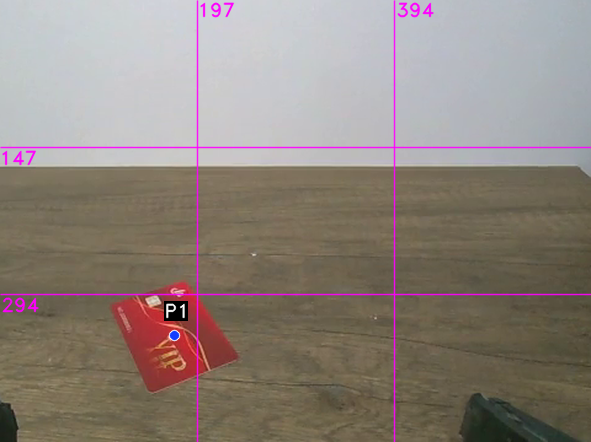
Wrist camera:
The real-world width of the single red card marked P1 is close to 5.4 cm.
